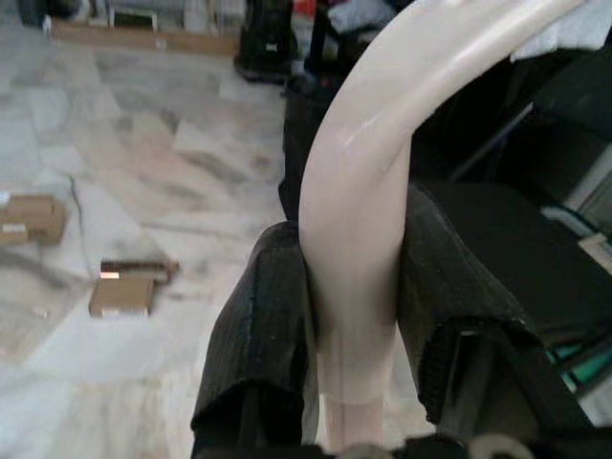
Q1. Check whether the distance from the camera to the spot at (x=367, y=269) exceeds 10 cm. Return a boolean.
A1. False

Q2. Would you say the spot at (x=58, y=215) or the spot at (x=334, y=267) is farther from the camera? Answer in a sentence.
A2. Looking at the spot at (x=58, y=215) and the spot at (x=334, y=267), the one further back is the spot at (x=58, y=215).

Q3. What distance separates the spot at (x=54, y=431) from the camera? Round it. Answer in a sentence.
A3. Along the camera's viewing axis, the spot at (x=54, y=431) is 71 cm out.

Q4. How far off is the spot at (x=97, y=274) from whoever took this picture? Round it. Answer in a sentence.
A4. The distance from the camera to the spot at (x=97, y=274) is 97 cm.

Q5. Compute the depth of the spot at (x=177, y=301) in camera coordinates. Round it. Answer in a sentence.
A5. Along the camera's viewing axis, the spot at (x=177, y=301) is 95 cm out.

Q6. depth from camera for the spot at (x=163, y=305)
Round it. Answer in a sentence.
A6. Measured from the camera, the spot at (x=163, y=305) is 94 cm away.

